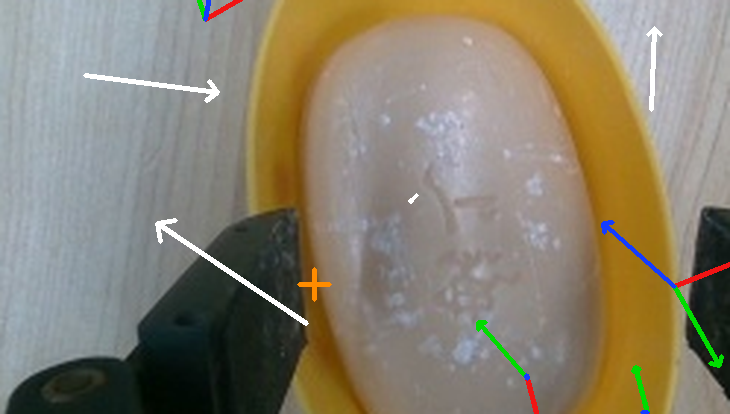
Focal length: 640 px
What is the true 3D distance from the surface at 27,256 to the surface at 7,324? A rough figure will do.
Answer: 2 cm
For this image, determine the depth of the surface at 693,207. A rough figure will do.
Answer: 16 cm
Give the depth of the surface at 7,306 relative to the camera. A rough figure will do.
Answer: 18 cm
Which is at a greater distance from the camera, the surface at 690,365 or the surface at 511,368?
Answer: the surface at 690,365
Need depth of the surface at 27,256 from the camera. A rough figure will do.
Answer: 18 cm
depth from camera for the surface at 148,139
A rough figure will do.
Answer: 17 cm
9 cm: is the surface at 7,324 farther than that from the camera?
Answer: yes
